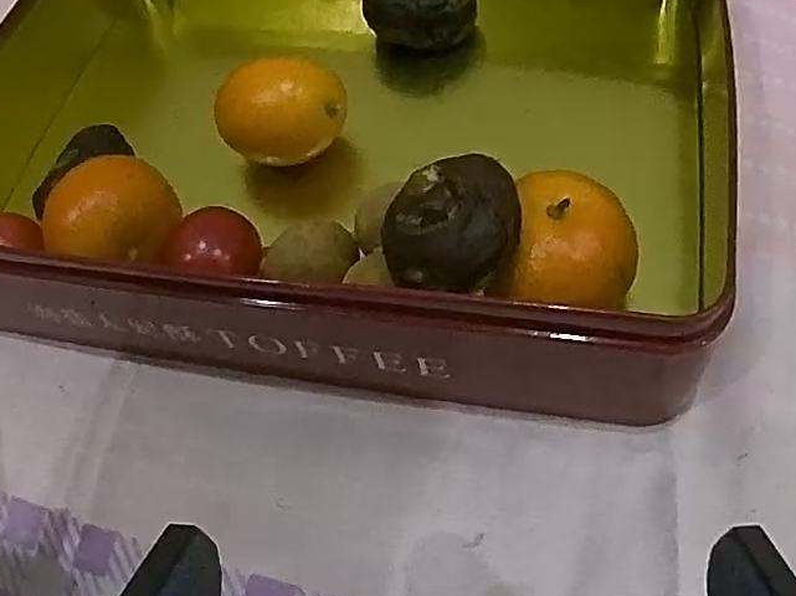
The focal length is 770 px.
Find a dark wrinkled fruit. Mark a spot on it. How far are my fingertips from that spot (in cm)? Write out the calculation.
Where the fingertips would meet: at (469, 547), depth ≈ 12.9 cm
Dark wrinkled fruit: at (456, 216), depth ≈ 16.5 cm
Forward = object depth − fingertip depth = 16.5 − 12.9 = 3.6 cm
Right of the fingertips ≈ -0.2 cm
Down from the fingertips ≈ -6.2 cm
Total distance = √(forward² + right² + down²) = √(3.6² + (-0.2)² + (-6.2)²) = 7.2 cm
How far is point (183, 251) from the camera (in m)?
0.194
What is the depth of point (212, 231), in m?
0.196
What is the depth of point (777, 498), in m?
0.177
